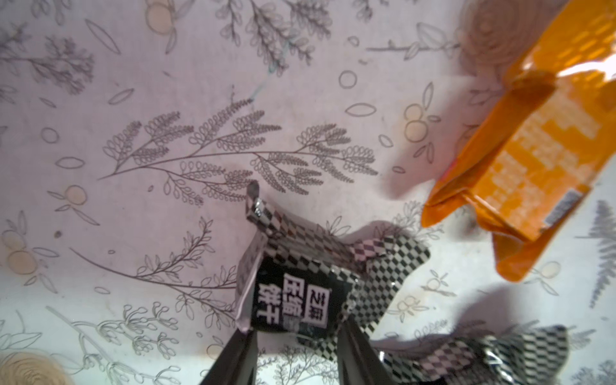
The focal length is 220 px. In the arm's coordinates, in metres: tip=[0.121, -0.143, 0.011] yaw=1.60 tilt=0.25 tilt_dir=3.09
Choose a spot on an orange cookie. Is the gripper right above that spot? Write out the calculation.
Orange cookie: at (533, 150)
Going straight down, the gripper lands at: (300, 316)
Offset right in the image ≈ 0.069 m
Offset up in the image ≈ 0.069 m
Image right, in the arm's axes = (cos(yaw), sin(yaw)) = (cos(1.60), sin(1.60)) = (-0.029, 1.000)
Image up, in the arm's axes = (-sin(yaw), cos(yaw)) = (-1.000, -0.029)
Move = offset right × image right + offset up × image up = 0.069 × (-0.029, 1.000) + 0.069 × (-1.000, -0.029) = (-0.071, 0.067) m
Target = tip + move = (0.121, -0.143) + (-0.071, 0.067) = (0.050, -0.076) m
Length of the move = √((-0.071)² + 0.067²) = 0.098 m
Lined up (within 0.02 m)? 0.098 ≥ 0.02, so no
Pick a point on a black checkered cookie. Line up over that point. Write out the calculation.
Black checkered cookie: at (293, 300)
Going straight down, the gripper lands at: (300, 316)
Offset right in the image ≈ -0.003 m
Offset up in the image ≈ 0.024 m
Image right, in the arm's axes = (cos(yaw), sin(yaw)) = (cos(1.60), sin(1.60)) = (-0.029, 1.000)
Image up, in the arm's axes = (-sin(yaw), cos(yaw)) = (-1.000, -0.029)
Move = offset right × image right + offset up × image up = -0.003 × (-0.029, 1.000) + 0.024 × (-1.000, -0.029) = (-0.024, -0.004) m
Target = tip + move = (0.121, -0.143) + (-0.024, -0.004) = (0.097, -0.147) m
Length of the move = √((-0.024)² + (-0.004)²) = 0.024 m
Lined up before the move (within 0.02 m)? 0.024 ≥ 0.02, so no
